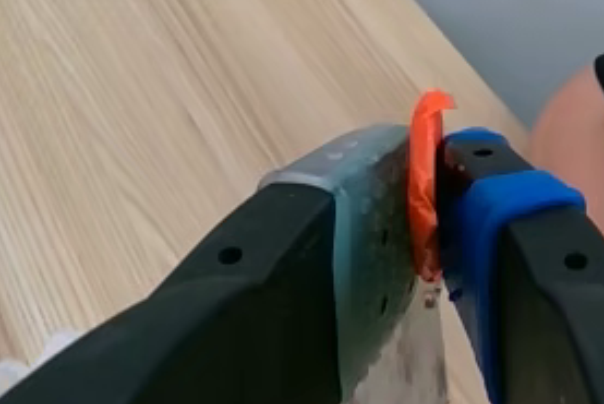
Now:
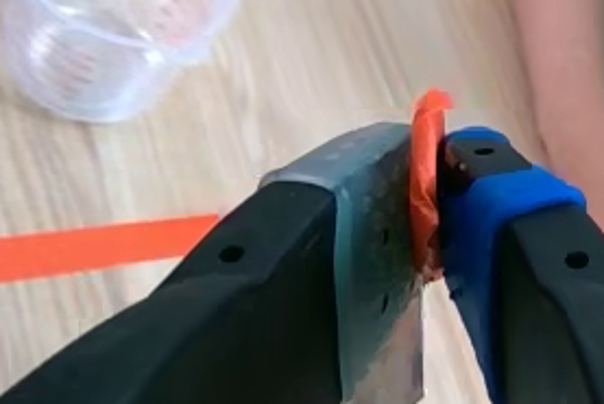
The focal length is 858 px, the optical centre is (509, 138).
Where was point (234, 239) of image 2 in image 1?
on the gripper
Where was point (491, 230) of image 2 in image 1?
on the gripper
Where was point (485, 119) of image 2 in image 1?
out of view
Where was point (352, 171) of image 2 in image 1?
on the gripper
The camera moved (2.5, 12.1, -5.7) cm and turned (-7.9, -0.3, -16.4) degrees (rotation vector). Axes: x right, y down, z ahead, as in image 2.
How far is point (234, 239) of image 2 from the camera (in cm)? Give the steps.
Same point in image 1: it moves with the camera, so can't triangulate
Depth ≈ 9.2 cm
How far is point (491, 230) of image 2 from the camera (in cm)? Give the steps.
Same point in image 1: it moves with the camera, so can't triangulate
Depth ≈ 10.2 cm
